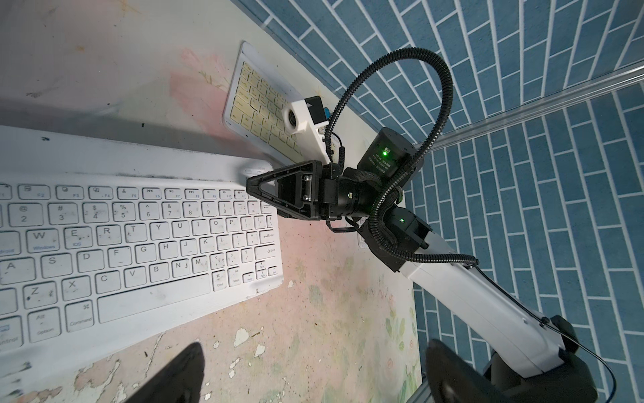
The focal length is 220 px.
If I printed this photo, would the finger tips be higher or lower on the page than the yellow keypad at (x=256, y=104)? Lower.
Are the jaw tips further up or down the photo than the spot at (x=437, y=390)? Up.
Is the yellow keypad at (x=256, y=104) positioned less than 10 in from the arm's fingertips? No.
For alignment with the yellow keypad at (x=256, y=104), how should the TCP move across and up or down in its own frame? 3.6 in to the left, 2.8 in up.
